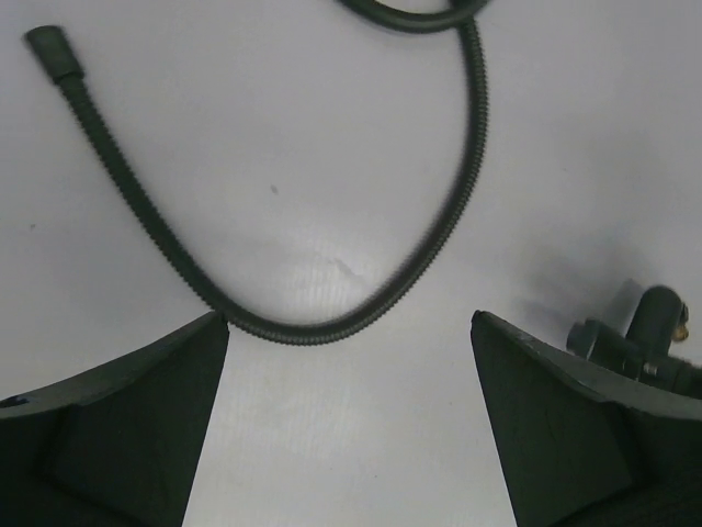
Between the spot at (584, 227) and the spot at (588, 452), how far is it in millimetres? A rough figure will do. Digits only. -> 365
am i right that the spot at (584, 227) is further from camera than the spot at (588, 452) -> Yes
Which has the larger depth value, the spot at (51, 164) or the spot at (316, 44)? -> spot at (316, 44)
Need the farther of the spot at (588, 184) and the spot at (404, 216) from the camera. -> spot at (588, 184)
Estimate how far the spot at (316, 44) lies from the spot at (51, 164) in the physical scene. Answer in millimetres. A rough figure will do. Digits only. -> 188
So how far is the spot at (588, 184) from the spot at (14, 150) in millimetres? A rough figure will do. Digits only. -> 435
